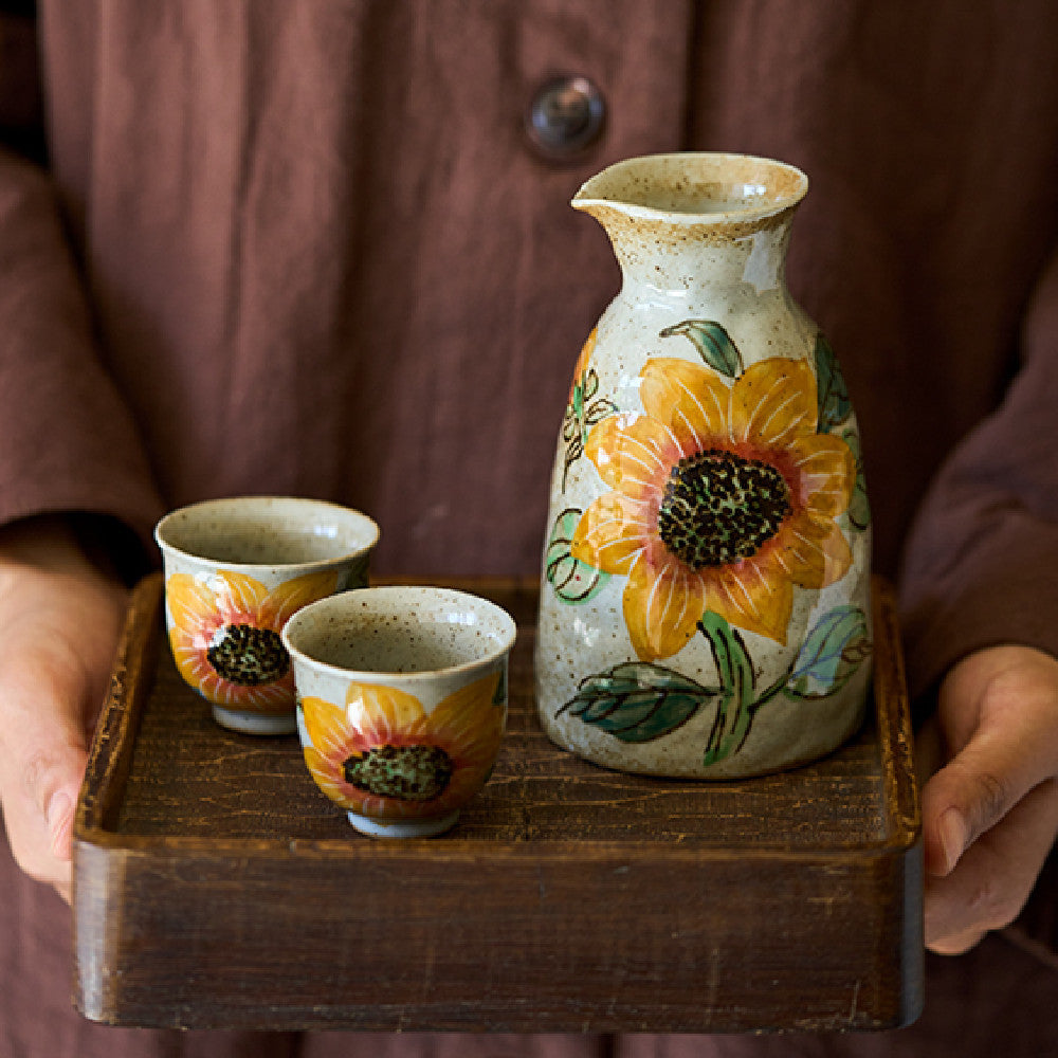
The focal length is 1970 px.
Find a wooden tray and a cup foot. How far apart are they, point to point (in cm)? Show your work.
Wooden tray: pixel (493, 887), depth ≈ 47.5 cm
Cup foot: pixel (403, 826), depth ≈ 50.6 cm
Gap in the image plane ≈ 2.6 cm
Depth gap = 50.6 − 47.5 = 3.1 cm
Straight-line distance = √(gap in the image plane² + depth gap²) = √(2.6² + 3.1²) = 4.0 cm
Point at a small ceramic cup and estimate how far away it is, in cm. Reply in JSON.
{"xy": [401, 701], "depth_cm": 48.9}
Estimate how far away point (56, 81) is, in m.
0.664
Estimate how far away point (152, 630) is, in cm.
61.4
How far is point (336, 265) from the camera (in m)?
0.644
